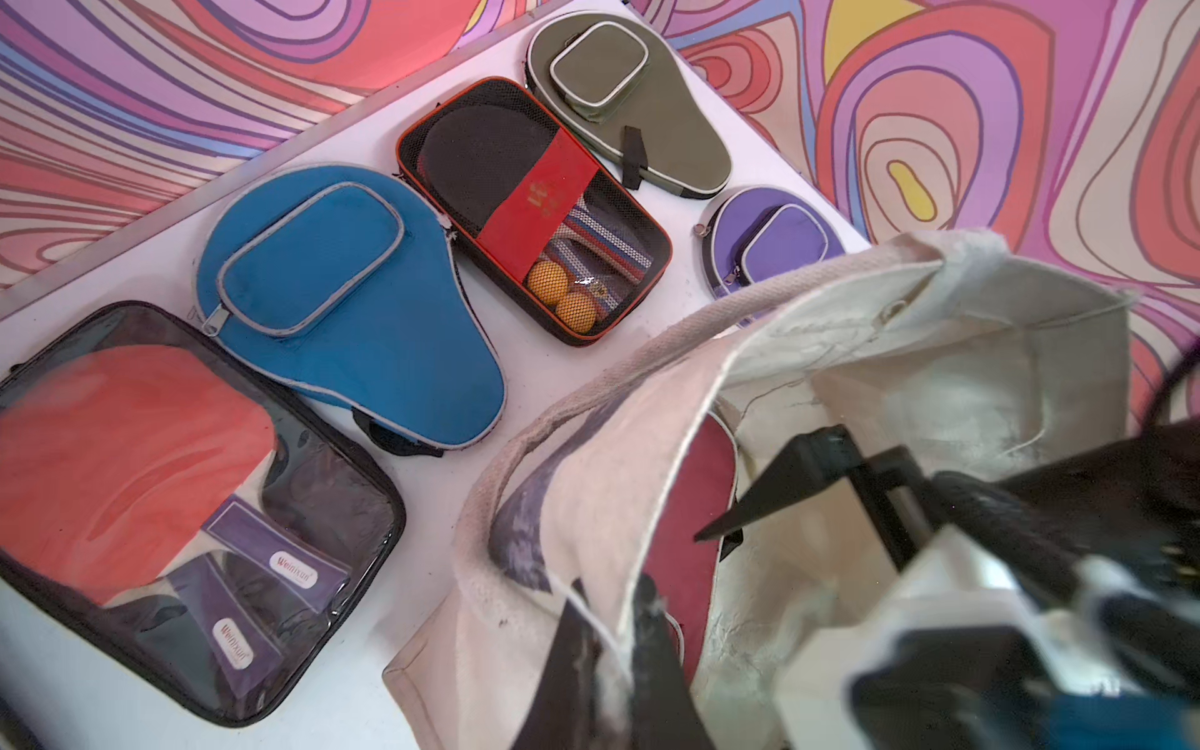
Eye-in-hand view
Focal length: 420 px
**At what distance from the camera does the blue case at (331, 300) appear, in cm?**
35.3 centimeters

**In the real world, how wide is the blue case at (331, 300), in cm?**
19.1 centimeters

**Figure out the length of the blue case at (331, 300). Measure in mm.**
276 millimeters

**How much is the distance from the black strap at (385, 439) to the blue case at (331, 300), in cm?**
11.8 centimeters

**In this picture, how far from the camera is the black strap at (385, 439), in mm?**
360 millimeters

